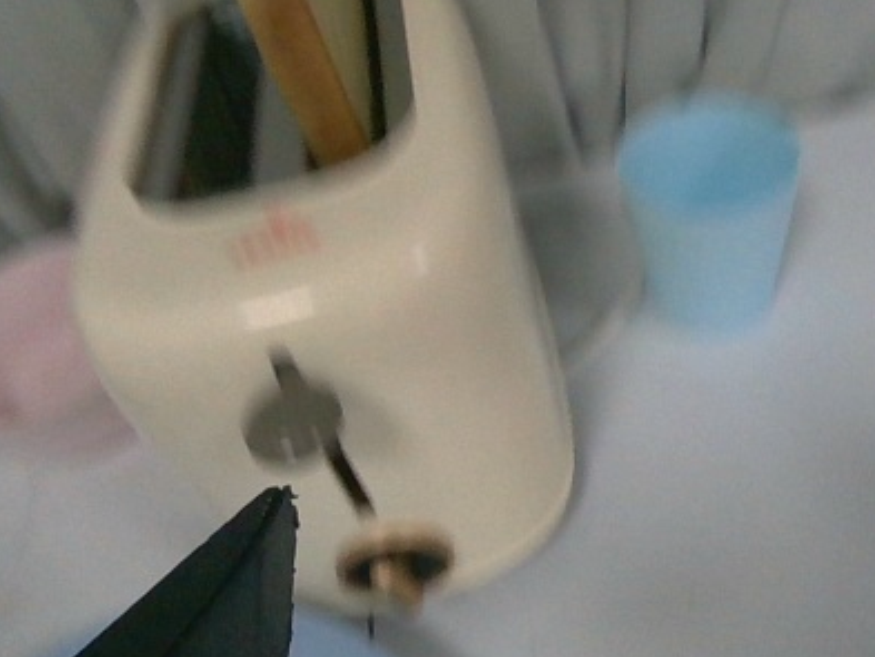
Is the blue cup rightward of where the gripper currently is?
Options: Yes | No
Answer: Yes
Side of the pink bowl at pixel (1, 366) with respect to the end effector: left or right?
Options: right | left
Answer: left
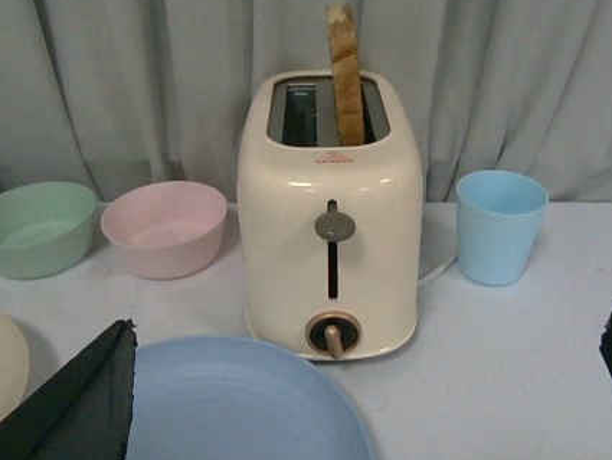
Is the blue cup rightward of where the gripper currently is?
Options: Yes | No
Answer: Yes
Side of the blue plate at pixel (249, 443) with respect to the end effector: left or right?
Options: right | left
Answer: left
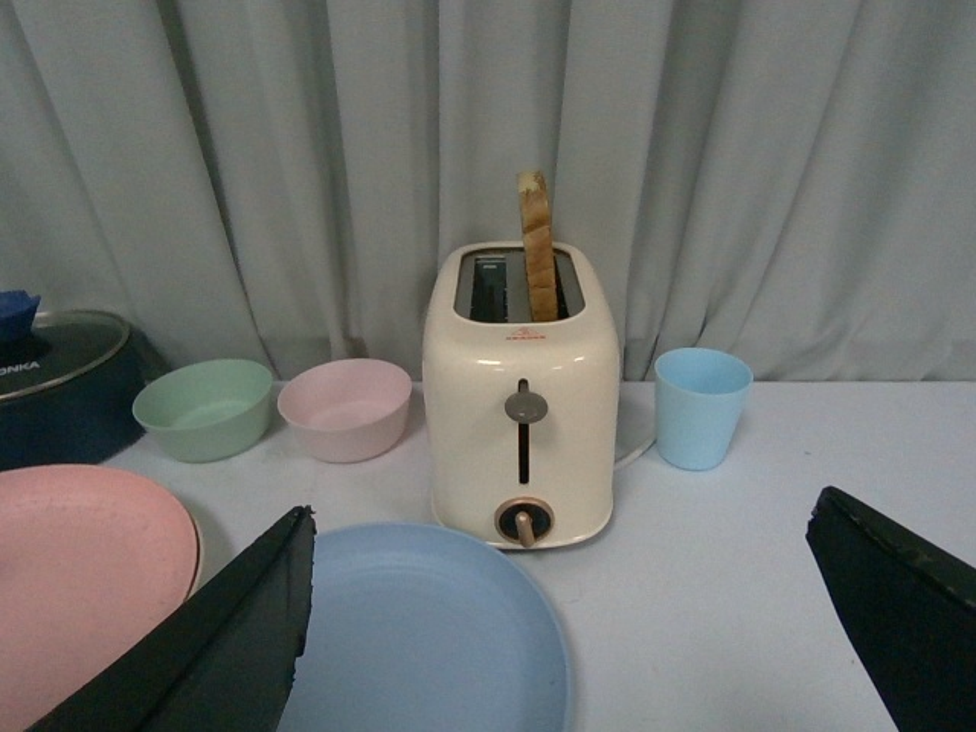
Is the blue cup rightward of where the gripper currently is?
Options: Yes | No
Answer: Yes
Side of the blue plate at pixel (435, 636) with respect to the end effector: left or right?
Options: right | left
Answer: left
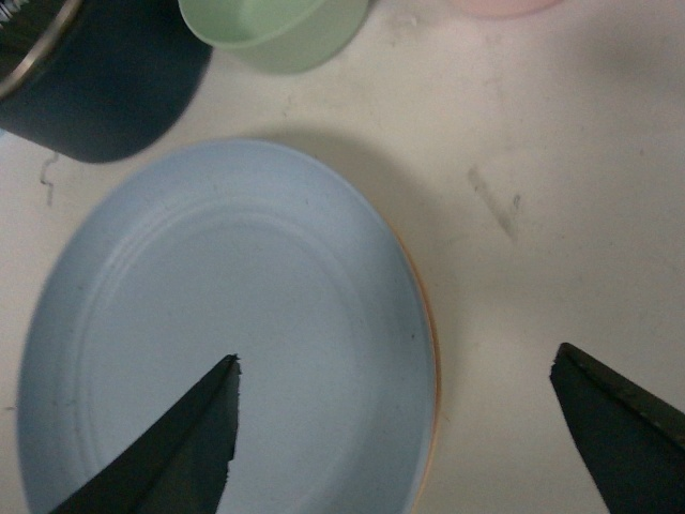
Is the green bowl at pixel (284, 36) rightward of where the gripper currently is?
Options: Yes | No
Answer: No
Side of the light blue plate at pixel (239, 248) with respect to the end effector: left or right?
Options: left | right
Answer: left
